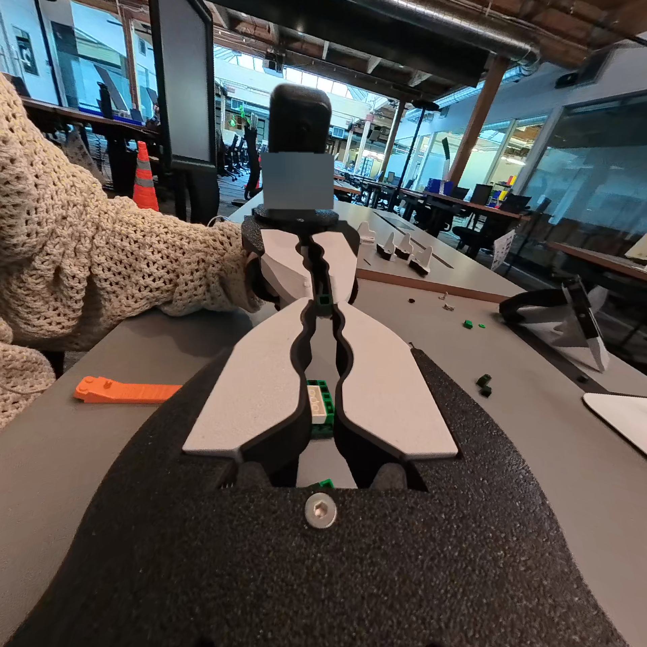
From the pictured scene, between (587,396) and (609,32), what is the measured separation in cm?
628.7

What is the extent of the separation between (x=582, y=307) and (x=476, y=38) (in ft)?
16.784

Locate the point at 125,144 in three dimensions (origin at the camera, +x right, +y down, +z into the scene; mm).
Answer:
(-2244, -2031, 3072)

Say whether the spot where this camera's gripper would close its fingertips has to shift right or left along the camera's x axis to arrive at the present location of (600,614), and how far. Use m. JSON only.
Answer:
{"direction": "right", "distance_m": 0.042}

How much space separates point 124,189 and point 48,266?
388.1 cm

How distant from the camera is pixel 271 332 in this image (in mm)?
102

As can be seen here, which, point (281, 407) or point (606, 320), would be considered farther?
point (606, 320)

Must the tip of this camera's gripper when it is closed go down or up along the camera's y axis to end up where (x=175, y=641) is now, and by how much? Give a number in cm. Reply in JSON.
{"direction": "down", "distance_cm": 5.2}

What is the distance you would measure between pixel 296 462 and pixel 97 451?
125mm

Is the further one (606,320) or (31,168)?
(606,320)

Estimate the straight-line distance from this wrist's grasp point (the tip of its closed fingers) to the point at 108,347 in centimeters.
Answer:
22.4

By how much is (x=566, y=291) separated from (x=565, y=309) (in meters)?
0.038

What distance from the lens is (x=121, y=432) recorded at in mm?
184

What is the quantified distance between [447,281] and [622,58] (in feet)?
18.904

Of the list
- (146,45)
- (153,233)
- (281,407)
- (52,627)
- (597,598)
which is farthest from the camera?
(146,45)

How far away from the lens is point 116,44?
183.52 inches

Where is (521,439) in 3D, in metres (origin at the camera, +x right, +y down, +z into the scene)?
(0.188, 0.110, 0.258)

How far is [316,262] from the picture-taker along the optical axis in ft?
0.655

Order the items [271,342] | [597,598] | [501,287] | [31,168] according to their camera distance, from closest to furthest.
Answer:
[271,342] < [597,598] < [31,168] < [501,287]

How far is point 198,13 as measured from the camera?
0.550m

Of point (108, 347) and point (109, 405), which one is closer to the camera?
point (109, 405)

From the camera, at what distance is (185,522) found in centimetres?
4.8

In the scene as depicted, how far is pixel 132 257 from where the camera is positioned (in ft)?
0.917

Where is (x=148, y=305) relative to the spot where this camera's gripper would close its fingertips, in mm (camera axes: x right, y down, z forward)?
(-193, -10, 156)

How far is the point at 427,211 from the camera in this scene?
13.904 feet

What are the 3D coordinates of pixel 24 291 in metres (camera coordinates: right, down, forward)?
(-0.265, -0.028, 0.241)

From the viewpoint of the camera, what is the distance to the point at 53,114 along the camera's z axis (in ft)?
8.071
